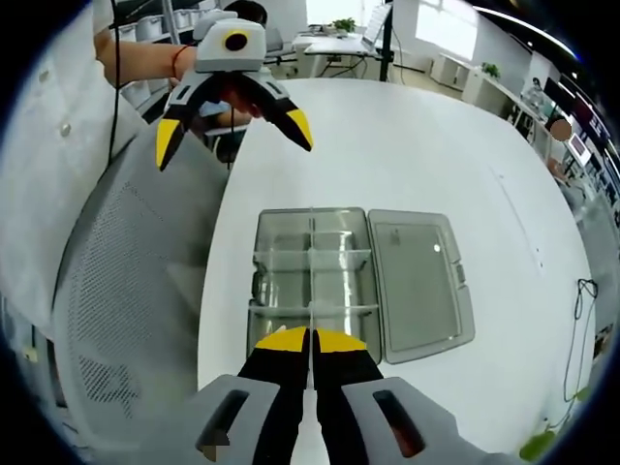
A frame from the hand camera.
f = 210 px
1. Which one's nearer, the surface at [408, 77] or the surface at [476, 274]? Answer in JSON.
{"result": "surface at [476, 274]"}
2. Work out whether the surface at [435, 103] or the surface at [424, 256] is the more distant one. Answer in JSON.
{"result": "surface at [435, 103]"}
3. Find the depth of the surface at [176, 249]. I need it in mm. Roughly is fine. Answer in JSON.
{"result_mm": 230}
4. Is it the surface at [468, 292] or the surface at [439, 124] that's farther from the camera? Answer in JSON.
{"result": "surface at [439, 124]"}
